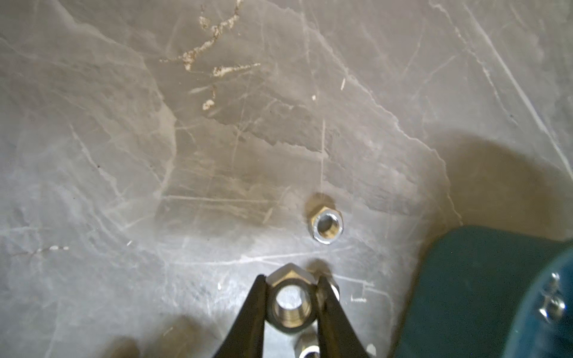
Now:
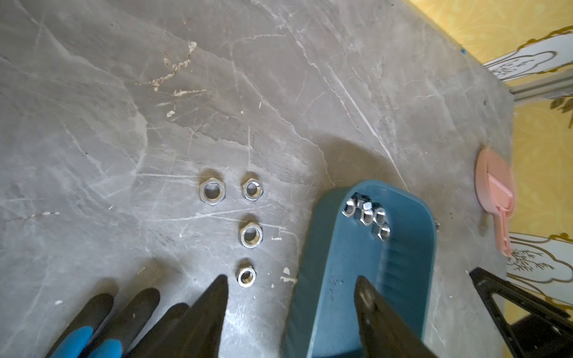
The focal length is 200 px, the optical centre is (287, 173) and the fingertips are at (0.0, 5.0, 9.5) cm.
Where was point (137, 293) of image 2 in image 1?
out of view
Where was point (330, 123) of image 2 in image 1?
[462, 111]
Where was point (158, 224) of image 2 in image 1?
[190, 268]
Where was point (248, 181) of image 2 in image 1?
[320, 212]
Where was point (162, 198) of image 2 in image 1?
[195, 232]
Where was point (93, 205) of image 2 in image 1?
[108, 238]
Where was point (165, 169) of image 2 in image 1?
[199, 189]
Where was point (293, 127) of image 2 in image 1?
[396, 120]
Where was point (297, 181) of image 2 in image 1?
[396, 210]
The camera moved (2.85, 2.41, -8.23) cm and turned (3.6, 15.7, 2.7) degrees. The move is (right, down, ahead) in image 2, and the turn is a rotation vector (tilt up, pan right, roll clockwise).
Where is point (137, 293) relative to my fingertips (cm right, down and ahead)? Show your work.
Same point in image 1: out of view, so can't triangulate
Estimated depth ≈ 16.0 cm
Right of the camera ≈ -12.1 cm
Down from the camera ≈ 9.0 cm
From the fingertips = (right, down, depth) - fingertips = (-12.1, 9.0, 16.0) - (0.0, 5.0, 9.5) = (-12.1, 4.0, 6.5) cm
Between the fingers? no
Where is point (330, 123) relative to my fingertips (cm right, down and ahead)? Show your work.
Same point in image 1: (462, 111)
Lens distortion: small
Corrected for the turn = (462, 111) rotated by (-3.6, -15.7, -2.7) degrees = (378, 128)
Parallax in x = 378 - 330 = 48 px
Pixels from centre = 378 - 287 = 91 px
Depth = (focal length × move right - pixels from centre × move ahead) / parallax = (200 × 2.85 - 91 × (-8.23)) / 48 = (570 - (-748.93)) / 48 = 1318.93 / 48 = 27.5 cm
Right of the camera ≈ 5.9 cm
Down from the camera ≈ -6.5 cm
From the fingertips = (right, down, depth) - fingertips = (5.9, -6.5, 27.5) - (0.0, 5.0, 9.5) = (5.9, -11.5, 18.0) cm
Between the fingers? no
